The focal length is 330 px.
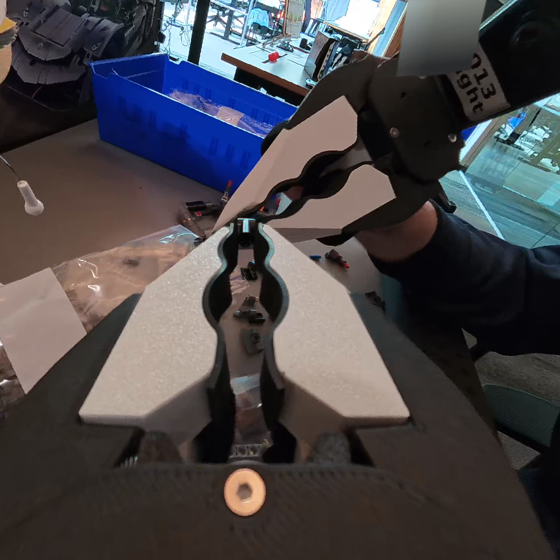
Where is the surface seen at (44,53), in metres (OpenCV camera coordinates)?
(-0.292, -0.281, 0.363)

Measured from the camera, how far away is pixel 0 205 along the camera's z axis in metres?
0.307

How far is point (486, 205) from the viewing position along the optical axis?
342.6 cm

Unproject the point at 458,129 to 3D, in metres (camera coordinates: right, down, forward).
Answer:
(0.103, -0.090, 0.203)

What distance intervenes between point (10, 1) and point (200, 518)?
0.493 m

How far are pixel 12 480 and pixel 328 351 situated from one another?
63 mm

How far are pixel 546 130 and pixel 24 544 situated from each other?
5.323m

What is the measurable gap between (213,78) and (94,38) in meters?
0.196

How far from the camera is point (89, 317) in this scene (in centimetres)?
22.5

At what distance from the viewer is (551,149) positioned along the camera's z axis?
13.314ft

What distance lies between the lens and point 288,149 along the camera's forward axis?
6.46 inches

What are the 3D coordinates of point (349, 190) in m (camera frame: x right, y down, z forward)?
(0.035, -0.049, 0.178)

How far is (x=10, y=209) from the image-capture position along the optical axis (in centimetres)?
30.8

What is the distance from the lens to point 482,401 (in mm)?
344

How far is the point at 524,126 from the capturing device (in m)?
4.125

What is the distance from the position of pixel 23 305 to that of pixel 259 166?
173 millimetres

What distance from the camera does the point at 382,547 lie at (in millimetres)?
48
